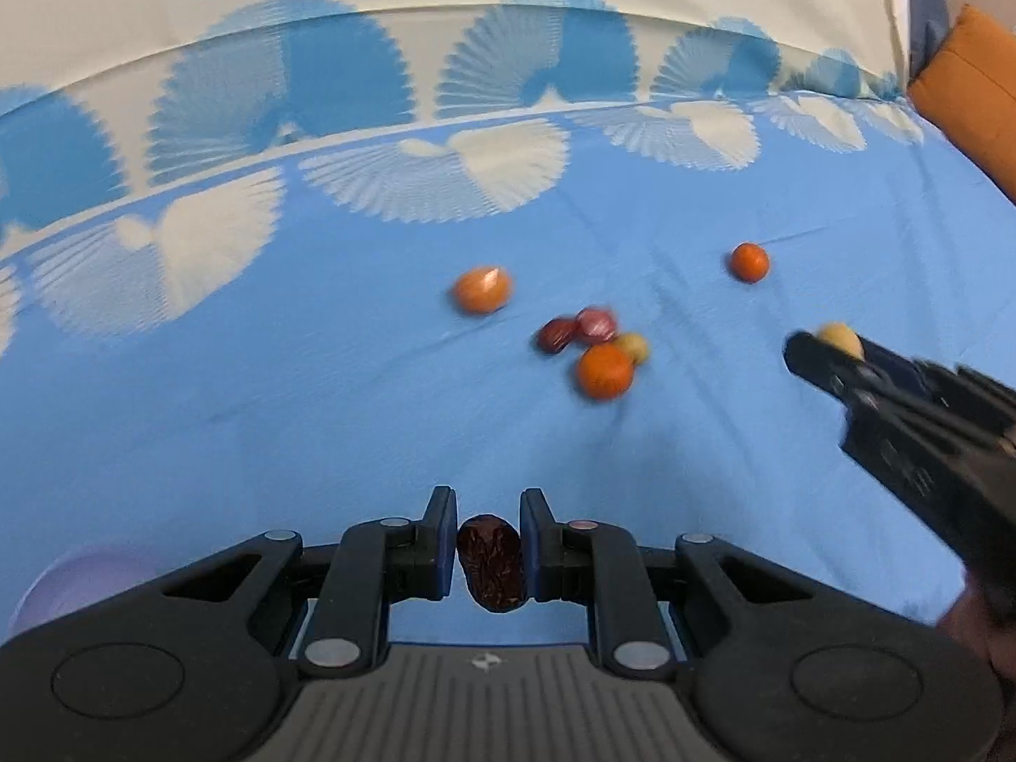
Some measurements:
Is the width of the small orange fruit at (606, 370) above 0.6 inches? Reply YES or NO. YES
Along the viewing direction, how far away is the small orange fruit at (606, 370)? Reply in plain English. It's roughly 13.5 inches from the lens.
